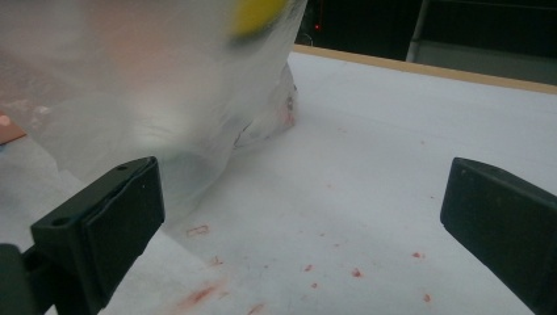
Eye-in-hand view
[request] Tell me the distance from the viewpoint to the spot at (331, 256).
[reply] 16.9 centimetres.
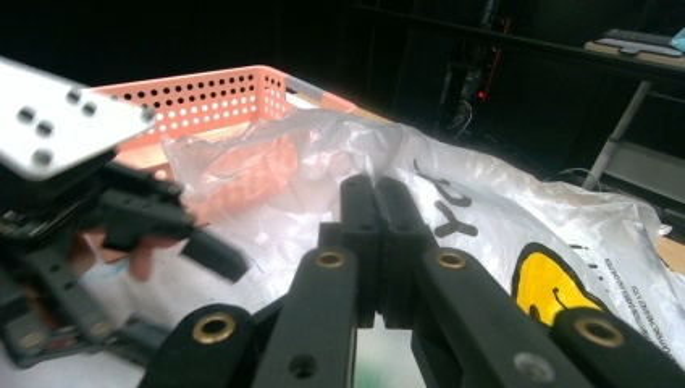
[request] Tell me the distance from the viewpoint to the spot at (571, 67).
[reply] 148.5 centimetres.
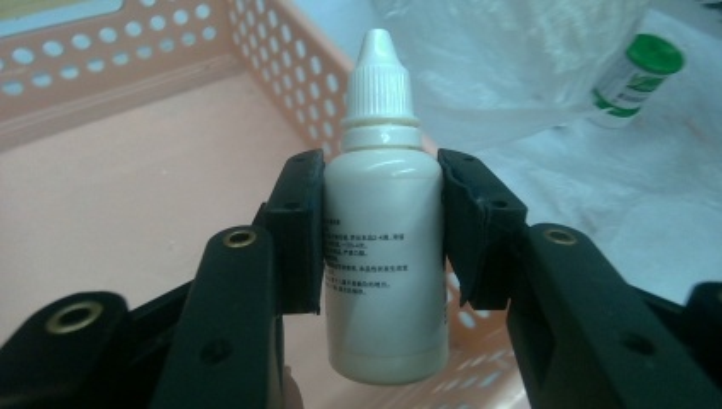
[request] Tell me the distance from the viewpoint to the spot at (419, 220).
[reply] 8.3 centimetres.
